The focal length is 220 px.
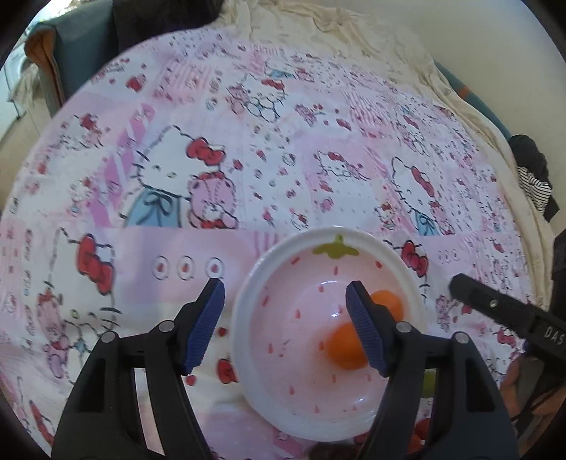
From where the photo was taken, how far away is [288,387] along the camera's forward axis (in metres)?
0.14

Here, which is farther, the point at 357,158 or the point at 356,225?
the point at 357,158

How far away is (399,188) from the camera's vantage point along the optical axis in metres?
0.27

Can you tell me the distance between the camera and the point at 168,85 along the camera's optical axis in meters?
0.22

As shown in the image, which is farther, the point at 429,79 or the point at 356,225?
the point at 429,79

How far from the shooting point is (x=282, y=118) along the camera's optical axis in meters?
0.28

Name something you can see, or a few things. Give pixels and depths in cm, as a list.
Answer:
- white strawberry-print bowl [247, 318]: 14.8 cm
- cream sheet [353, 46]: 75.2 cm

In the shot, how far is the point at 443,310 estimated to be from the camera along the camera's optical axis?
0.21 meters

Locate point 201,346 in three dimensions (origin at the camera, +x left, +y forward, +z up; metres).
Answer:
(0.035, 0.077, -0.050)

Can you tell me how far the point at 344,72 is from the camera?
471 millimetres

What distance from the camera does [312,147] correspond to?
0.881 feet

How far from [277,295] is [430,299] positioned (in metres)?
0.19

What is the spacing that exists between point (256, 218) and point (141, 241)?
0.329 feet

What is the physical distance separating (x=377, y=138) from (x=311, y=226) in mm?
232

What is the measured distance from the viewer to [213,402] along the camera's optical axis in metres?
0.11

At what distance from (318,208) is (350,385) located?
17.8cm

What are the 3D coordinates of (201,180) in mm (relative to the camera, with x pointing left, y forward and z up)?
(75, 183, 42)

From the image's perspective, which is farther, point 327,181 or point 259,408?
point 327,181
